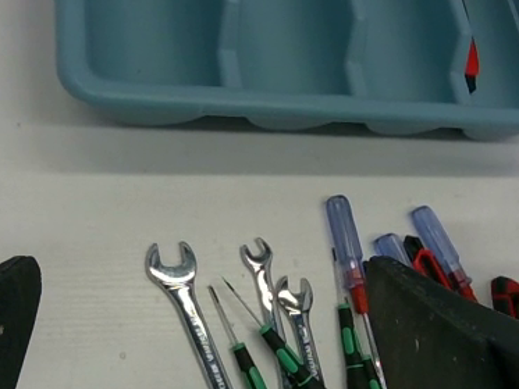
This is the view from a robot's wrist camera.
Prompt: In a horizontally flipped copy of this photo, which side would the long wrench at pixel (206, 359) be on compared with the blue-handled screwdriver at pixel (342, 235), right or left?
Response: right

Prompt: To shift a digital zoom from framing the long wrench at pixel (206, 359) to framing the blue-handled screwdriver at pixel (342, 235), which horizontal direction must the view pan in the image, left or right?
Response: right

Prompt: With y pointing up, when moving the mouse from the blue-handled screwdriver at pixel (342, 235) to the long wrench at pixel (206, 359), is the vertical offset positive or negative?
Response: negative

